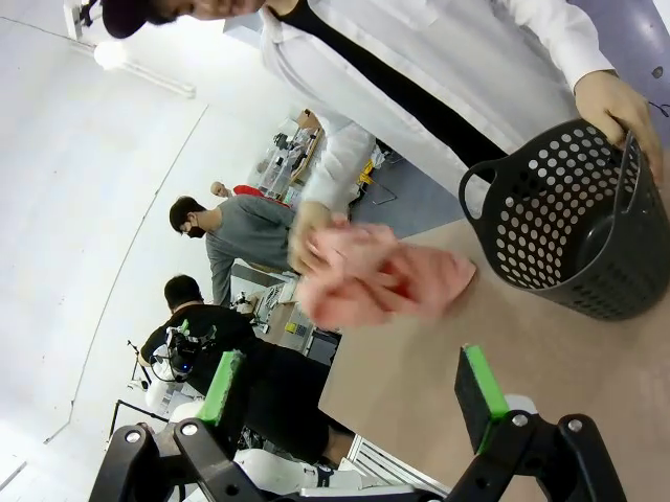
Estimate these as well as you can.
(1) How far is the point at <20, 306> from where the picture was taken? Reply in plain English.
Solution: From the lens, the point at <20, 306> is about 344 cm away.
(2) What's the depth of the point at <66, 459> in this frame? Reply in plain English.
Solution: The depth of the point at <66, 459> is 345 cm.
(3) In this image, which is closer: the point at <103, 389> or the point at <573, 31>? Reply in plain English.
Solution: Of the point at <103, 389> and the point at <573, 31>, the shallower in depth is the point at <573, 31>.
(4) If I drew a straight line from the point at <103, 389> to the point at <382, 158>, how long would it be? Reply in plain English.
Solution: The point at <382, 158> lies at a distance from the point at <103, 389> of about 425 cm.
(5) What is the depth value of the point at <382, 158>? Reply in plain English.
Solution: The distance between the lens and the point at <382, 158> is 358 cm.
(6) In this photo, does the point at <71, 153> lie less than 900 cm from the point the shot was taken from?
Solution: Yes
